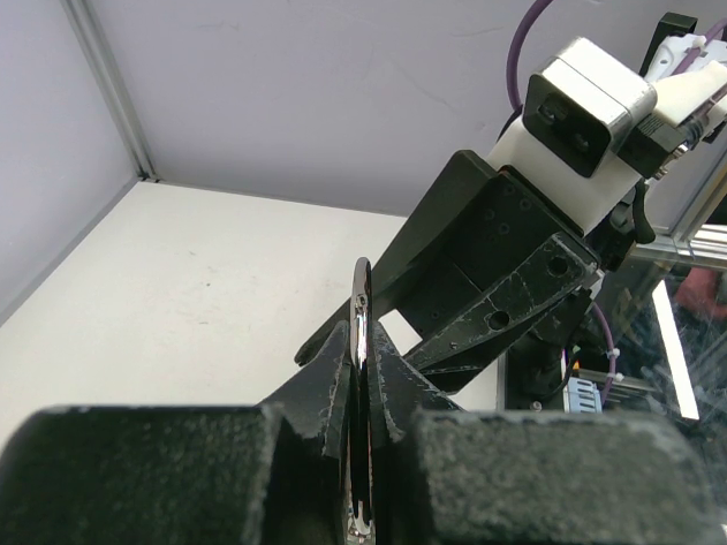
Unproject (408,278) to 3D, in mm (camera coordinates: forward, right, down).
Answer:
(222, 22, 3)

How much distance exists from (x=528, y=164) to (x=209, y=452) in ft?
0.661

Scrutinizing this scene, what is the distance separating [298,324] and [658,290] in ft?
1.815

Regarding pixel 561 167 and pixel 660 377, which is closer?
pixel 561 167

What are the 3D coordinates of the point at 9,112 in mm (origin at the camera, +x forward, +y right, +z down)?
(647, -511, -232)

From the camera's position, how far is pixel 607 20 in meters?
0.560

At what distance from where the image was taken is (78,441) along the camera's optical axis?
3.3cm

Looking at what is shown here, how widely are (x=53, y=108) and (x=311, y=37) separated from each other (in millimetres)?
429

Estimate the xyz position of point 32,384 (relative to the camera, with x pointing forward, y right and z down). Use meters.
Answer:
(0.584, -0.433, 0.146)

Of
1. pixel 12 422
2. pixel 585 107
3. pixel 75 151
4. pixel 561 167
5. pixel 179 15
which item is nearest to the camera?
pixel 585 107

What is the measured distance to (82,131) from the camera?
776mm

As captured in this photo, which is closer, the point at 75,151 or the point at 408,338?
the point at 408,338

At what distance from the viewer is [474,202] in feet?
0.678

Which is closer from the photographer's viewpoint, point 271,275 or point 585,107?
point 585,107

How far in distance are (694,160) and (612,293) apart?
22.4 centimetres

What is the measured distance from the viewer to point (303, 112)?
765 mm

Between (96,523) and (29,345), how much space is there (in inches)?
29.67

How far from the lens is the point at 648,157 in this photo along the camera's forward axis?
17.0 cm

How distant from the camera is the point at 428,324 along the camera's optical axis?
0.805 feet

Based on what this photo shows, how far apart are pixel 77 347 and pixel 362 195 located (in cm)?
52.6

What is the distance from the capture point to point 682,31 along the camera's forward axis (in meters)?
0.424

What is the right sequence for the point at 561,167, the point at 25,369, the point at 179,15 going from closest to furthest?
the point at 561,167 → the point at 25,369 → the point at 179,15

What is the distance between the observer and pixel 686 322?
25.60 inches
